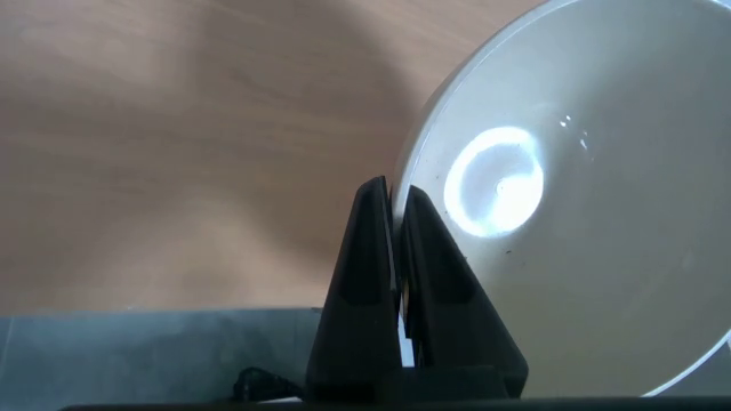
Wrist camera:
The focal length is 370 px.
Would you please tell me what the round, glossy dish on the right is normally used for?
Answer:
It is normally used for holding or serving food.
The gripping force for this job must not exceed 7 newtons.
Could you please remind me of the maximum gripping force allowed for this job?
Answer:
The maximum gripping force allowed is 7 newtons.
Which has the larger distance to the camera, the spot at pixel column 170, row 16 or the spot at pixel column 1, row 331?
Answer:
the spot at pixel column 1, row 331
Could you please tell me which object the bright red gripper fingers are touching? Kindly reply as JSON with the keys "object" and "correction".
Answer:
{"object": "the rim of a pale, shiny bowl", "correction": "The gripper fingers are black, not bright red."}
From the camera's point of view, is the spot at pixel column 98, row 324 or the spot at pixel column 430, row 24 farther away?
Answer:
the spot at pixel column 98, row 324
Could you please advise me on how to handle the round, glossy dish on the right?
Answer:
Please grip its edge firmly but gently, and keep it level when moving it so that it doesn't slip or tip.
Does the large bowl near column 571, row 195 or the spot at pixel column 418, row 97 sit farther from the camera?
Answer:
the spot at pixel column 418, row 97
